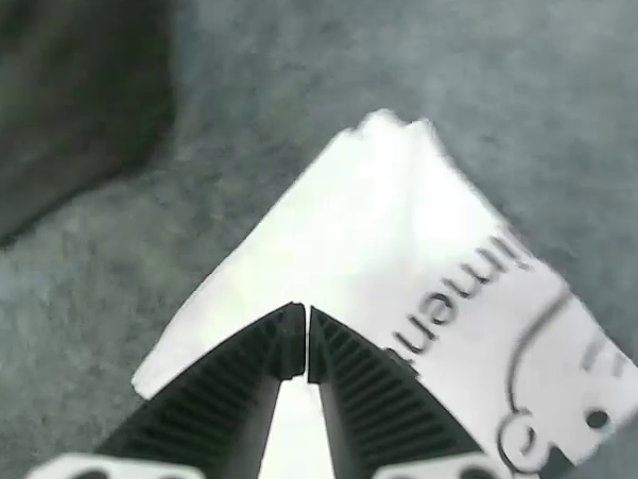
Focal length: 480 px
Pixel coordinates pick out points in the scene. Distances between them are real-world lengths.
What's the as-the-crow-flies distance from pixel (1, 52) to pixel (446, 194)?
16.5 centimetres
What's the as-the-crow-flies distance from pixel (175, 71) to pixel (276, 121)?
4.2 centimetres
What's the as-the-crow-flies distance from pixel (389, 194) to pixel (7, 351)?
16.6 centimetres
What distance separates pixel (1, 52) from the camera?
16.4 centimetres
